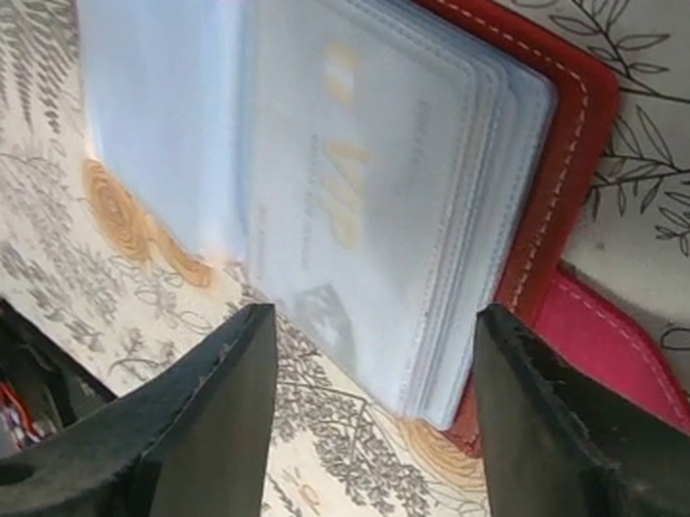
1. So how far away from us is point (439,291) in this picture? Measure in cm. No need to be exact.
About 16 centimeters
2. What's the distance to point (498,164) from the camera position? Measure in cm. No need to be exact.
About 14 centimeters
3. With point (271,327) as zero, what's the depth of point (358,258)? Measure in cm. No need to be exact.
About 4 centimeters
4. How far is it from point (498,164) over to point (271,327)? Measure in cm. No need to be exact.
About 5 centimeters
